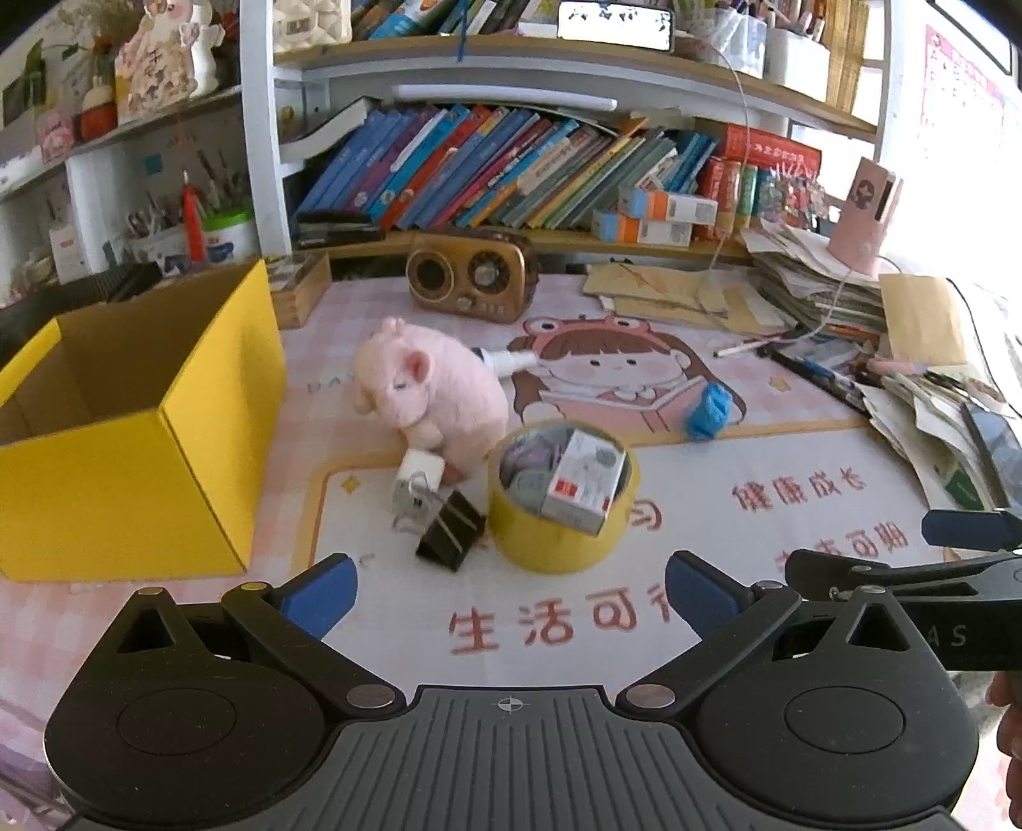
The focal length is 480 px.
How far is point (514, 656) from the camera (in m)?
0.214
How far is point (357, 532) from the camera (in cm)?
27.0
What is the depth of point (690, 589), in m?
0.120
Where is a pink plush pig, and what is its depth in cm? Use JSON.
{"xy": [427, 385], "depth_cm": 26.4}
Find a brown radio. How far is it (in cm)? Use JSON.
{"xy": [484, 275], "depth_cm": 44.8}
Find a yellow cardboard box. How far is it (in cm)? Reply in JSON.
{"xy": [186, 436], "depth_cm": 18.4}
